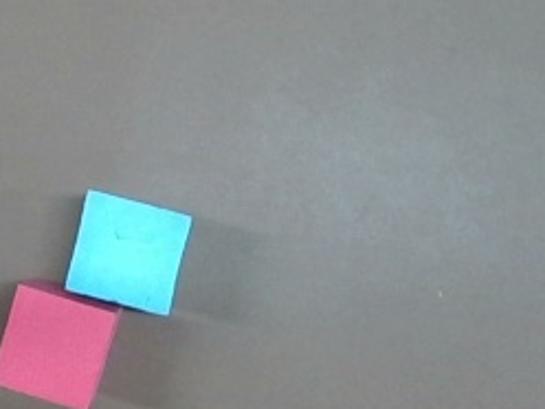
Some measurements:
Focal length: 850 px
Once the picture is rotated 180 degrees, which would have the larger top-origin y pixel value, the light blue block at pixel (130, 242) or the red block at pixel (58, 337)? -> the light blue block
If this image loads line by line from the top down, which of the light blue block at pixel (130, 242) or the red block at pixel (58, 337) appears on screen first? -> the light blue block
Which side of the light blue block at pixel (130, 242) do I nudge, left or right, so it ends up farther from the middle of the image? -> right
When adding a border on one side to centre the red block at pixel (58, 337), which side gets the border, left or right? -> left
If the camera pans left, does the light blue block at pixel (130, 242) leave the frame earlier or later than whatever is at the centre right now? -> later
